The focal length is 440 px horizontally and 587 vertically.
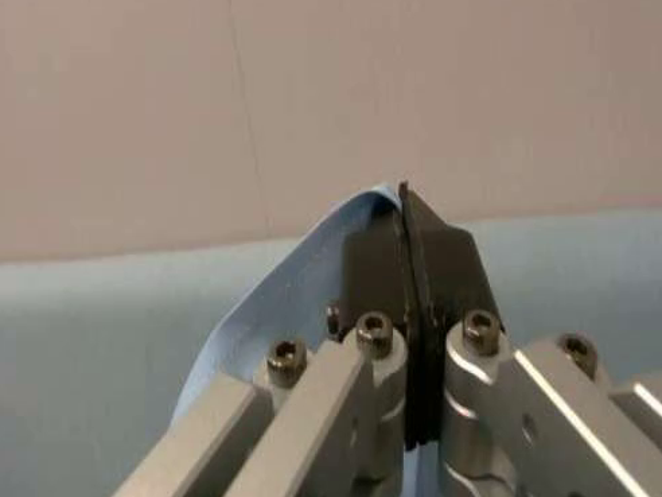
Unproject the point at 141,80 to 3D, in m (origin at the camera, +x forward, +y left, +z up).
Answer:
(0.607, 0.259, 0.174)

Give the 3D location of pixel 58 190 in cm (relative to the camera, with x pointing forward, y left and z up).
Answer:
(71.5, 43.3, 7.0)

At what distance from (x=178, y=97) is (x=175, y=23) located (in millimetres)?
71

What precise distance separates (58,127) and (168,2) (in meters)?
0.260

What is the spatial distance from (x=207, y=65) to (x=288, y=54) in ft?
0.374

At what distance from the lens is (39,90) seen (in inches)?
26.99

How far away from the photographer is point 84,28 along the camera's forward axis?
63.0 centimetres

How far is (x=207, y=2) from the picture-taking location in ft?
1.795

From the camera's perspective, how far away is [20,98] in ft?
2.322

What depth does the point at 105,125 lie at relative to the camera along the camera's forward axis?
64.9 cm

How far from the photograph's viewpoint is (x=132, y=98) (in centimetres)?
61.9

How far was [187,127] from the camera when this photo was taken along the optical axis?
0.602 m

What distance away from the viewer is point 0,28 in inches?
27.36

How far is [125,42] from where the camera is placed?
605 mm

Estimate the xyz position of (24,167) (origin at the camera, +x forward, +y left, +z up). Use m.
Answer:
(0.734, 0.499, 0.099)

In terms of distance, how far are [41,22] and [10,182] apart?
0.222 meters
